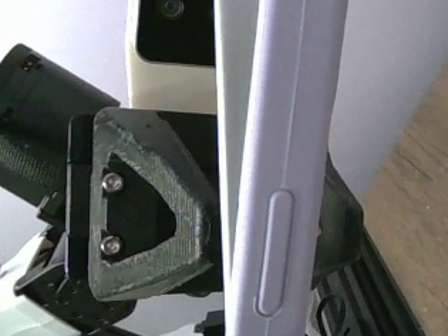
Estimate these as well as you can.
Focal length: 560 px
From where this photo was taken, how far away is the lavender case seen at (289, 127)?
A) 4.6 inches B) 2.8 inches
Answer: B) 2.8 inches
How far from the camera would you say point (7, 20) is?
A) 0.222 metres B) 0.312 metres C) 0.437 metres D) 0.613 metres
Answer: D) 0.613 metres
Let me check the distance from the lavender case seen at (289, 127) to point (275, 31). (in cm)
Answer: 1.2 centimetres.
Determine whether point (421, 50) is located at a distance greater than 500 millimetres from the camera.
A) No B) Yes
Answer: B) Yes
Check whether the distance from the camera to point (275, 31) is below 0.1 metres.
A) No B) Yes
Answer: B) Yes
